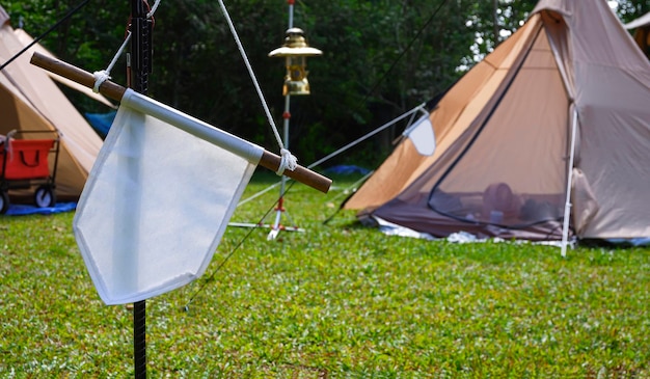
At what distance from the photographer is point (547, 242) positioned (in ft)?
22.0

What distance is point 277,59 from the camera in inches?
565

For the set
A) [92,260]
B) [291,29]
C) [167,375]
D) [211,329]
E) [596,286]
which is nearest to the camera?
[92,260]

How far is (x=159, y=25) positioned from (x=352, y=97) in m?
3.72

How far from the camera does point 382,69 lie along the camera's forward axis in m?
15.7

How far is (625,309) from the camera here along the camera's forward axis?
465 centimetres

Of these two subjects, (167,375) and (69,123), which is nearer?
(167,375)

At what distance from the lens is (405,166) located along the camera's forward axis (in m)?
7.55

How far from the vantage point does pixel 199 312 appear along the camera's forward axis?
4359 millimetres

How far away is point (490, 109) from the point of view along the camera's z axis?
23.7 ft

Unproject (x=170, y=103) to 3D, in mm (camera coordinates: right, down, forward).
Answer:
(-2691, -1504, 14617)

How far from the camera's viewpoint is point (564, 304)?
4.74 meters

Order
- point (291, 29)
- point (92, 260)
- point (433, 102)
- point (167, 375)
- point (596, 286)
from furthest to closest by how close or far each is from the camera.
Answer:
point (433, 102) > point (291, 29) > point (596, 286) > point (167, 375) > point (92, 260)

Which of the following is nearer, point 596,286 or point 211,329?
point 211,329

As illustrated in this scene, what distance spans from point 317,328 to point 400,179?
357 centimetres

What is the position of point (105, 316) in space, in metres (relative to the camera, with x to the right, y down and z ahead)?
(-1.10, 0.64, 4.21)

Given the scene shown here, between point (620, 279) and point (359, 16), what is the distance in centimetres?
1041

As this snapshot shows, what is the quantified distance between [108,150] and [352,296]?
2.83m

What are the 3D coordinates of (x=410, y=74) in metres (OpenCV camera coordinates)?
(1.57, -2.11, 15.34)

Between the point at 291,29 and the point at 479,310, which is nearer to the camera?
the point at 479,310

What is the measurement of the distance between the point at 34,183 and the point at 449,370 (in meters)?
5.57

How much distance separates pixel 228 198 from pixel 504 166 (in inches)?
209

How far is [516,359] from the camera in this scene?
3.68m
